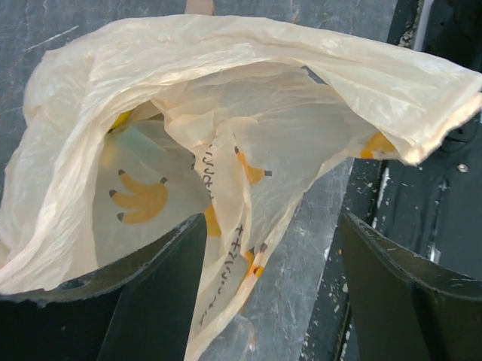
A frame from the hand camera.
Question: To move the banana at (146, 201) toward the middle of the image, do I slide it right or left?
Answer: Right

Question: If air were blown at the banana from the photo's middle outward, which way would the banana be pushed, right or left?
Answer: Left

